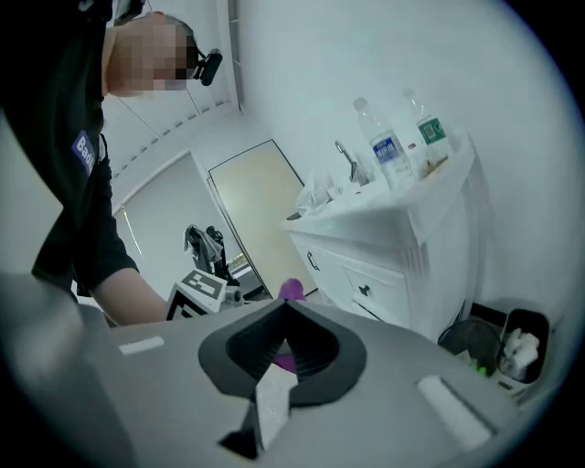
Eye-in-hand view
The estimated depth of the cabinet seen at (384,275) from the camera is 26.3 centimetres.
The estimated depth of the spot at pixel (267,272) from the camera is 144.6 centimetres.
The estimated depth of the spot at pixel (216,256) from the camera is 122.3 centimetres.
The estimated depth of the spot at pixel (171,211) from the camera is 189.2 centimetres.
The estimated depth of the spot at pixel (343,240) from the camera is 36.9 centimetres.
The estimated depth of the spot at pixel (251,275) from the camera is 199.8 centimetres.
